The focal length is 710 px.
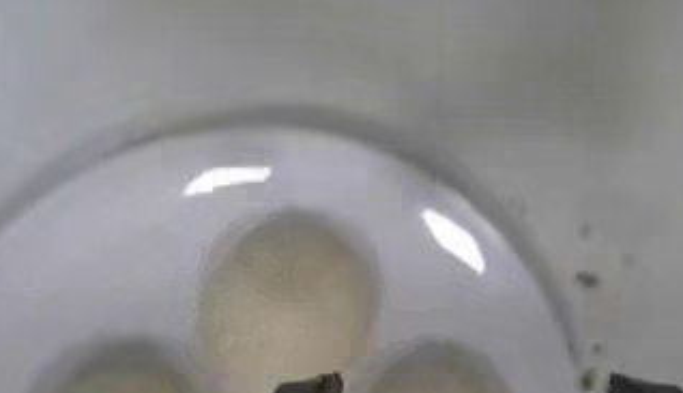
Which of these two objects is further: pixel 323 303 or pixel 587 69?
pixel 587 69

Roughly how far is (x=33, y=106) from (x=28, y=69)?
0.061ft

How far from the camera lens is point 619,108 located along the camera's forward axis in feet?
1.30

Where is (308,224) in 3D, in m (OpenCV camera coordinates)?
(-0.015, 0.014, 0.361)

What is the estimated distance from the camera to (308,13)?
15.31 inches

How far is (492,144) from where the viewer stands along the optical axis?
1.260 ft

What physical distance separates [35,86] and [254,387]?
181 mm

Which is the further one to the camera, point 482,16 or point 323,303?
point 482,16

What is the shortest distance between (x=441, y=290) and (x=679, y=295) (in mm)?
142

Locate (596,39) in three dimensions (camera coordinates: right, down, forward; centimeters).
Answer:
(15.1, -9.3, 40.3)

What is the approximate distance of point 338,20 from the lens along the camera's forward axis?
390 mm

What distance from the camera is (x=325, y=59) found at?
1.263 feet

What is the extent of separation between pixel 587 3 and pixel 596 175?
105 mm

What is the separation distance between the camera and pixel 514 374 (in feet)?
1.16

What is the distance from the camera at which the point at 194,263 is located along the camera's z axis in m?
0.35

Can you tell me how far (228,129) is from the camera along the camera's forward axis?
1.184 feet

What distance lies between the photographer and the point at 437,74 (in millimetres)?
389

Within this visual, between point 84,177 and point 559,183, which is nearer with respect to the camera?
point 84,177

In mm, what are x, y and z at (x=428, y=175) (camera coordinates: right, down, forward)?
(47, -11, 368)

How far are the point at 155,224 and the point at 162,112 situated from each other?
5.9cm

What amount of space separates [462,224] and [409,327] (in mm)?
60
